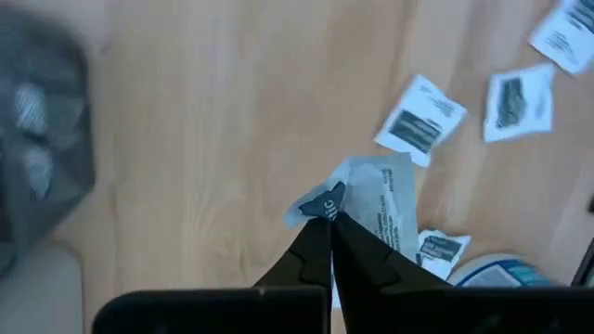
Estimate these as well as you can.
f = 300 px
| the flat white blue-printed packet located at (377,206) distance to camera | 10.7 centimeters |
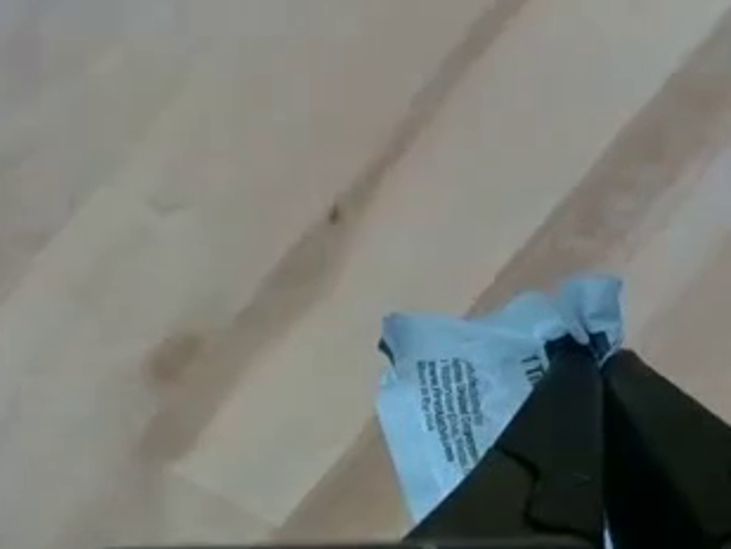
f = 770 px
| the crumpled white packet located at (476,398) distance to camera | 11.7 centimeters |
